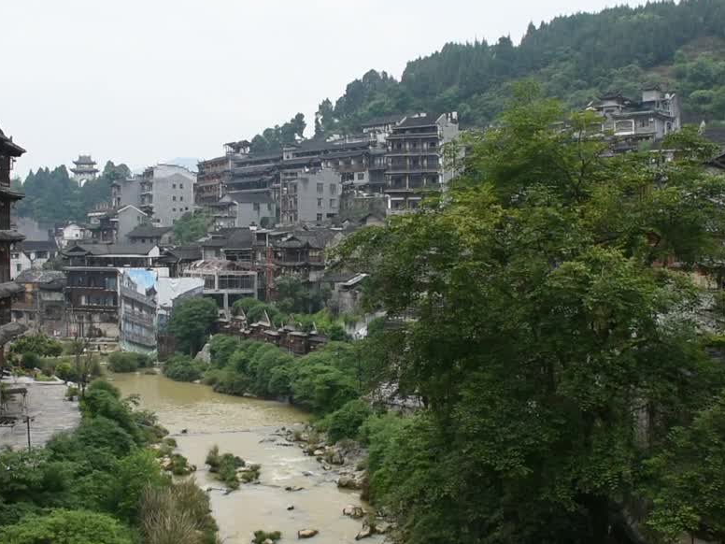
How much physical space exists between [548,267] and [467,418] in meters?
3.40

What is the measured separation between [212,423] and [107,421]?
13573 millimetres

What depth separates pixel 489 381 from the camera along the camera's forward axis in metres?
17.1

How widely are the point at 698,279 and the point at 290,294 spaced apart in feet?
134

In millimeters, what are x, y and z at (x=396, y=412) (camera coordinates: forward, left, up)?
(39493, -1476, -6129)

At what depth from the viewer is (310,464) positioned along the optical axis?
38.5 metres

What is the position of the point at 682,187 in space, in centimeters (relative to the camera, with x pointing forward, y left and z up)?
(1871, -652, 172)

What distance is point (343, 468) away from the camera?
37494mm

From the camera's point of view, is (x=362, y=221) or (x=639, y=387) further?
(x=362, y=221)

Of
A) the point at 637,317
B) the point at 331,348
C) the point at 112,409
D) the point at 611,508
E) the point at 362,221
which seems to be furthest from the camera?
the point at 362,221

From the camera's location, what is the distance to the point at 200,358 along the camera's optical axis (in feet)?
209

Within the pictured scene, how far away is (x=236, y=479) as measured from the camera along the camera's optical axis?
35440 millimetres

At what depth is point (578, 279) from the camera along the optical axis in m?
16.1

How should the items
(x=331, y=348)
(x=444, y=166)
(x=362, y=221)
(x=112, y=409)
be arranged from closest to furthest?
(x=444, y=166)
(x=112, y=409)
(x=331, y=348)
(x=362, y=221)

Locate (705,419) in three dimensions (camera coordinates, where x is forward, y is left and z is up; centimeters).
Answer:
(1568, -585, -251)

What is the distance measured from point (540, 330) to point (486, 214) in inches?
117

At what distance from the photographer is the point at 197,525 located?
27677mm

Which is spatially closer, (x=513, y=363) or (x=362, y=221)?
(x=513, y=363)

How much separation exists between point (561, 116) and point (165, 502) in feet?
52.9

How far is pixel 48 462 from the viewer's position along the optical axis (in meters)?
25.5

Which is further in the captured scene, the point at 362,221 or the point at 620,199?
the point at 362,221

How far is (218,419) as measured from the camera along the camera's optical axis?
48487mm

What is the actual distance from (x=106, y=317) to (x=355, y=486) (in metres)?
47.4
